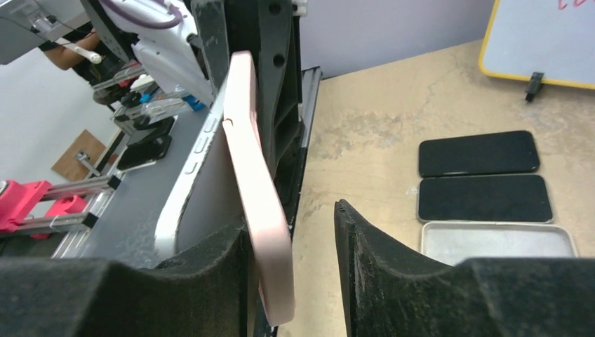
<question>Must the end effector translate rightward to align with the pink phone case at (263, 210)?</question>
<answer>no</answer>
